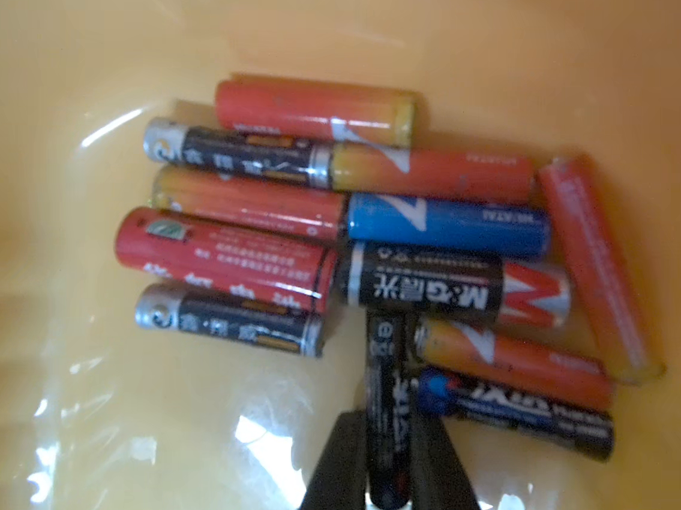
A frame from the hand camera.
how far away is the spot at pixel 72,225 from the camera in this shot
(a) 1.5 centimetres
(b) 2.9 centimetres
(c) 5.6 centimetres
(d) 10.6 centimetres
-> d
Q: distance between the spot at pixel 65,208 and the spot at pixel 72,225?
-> 0.4 centimetres
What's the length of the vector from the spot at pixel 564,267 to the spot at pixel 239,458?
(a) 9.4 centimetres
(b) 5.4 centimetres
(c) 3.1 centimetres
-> a
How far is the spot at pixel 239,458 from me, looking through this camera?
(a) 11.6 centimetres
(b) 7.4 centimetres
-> a
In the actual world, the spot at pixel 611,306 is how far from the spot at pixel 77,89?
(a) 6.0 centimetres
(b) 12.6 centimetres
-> b
